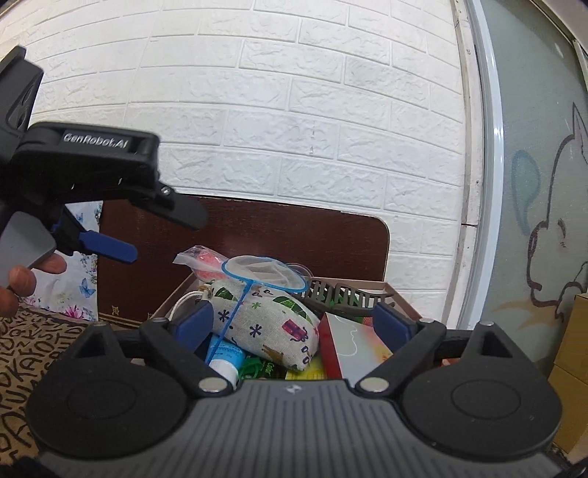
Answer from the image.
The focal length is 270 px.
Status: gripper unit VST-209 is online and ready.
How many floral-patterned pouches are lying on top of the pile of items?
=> There is one.
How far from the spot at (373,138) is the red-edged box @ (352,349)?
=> 39.0 centimeters
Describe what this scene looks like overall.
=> A box crammed with assorted items, including a floral-patterned pouch and a red-edged box, sits in front of a dark brown board and a white brick-patterned wall. Black gripper parts fill the bottom of the view, and another black device with a few fingertips beside it comes in from the left. On the right is a grey-green surface with line drawings on it, with a brown box below.
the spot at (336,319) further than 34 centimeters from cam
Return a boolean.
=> False
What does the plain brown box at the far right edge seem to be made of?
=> It looks like cardboard.
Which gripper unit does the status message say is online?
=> VST-209
